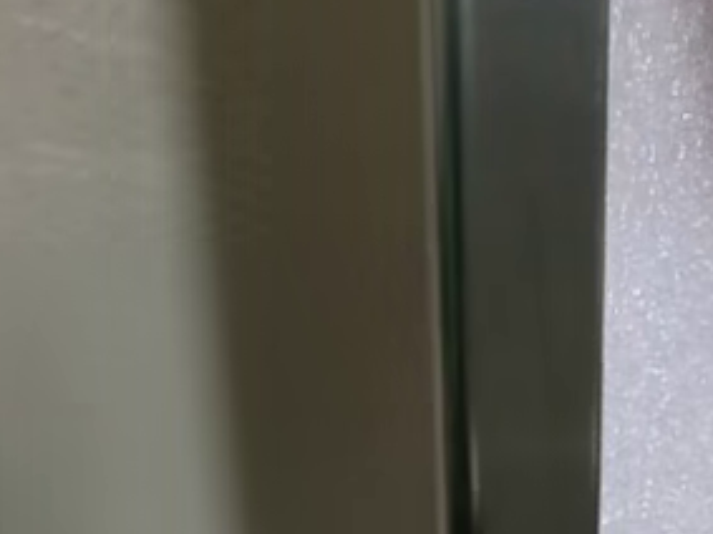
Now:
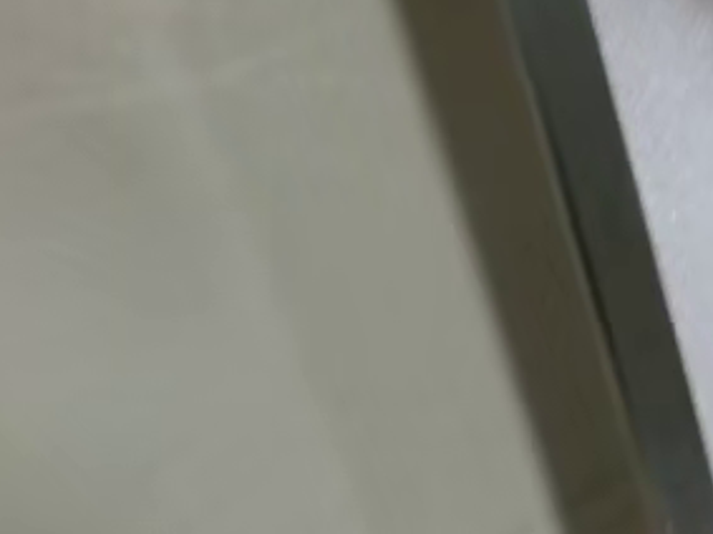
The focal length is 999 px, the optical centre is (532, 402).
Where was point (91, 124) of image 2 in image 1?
out of view
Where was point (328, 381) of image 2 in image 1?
out of view
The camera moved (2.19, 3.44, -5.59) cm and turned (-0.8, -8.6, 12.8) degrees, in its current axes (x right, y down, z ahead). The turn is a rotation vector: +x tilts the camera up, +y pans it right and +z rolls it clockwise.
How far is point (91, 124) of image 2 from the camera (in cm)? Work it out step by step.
In image 1: out of view, so can't triangulate
Depth by eye ≈ 14.4 cm
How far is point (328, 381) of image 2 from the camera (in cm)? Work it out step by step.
In image 1: out of view, so can't triangulate
Depth by eye ≈ 16.7 cm
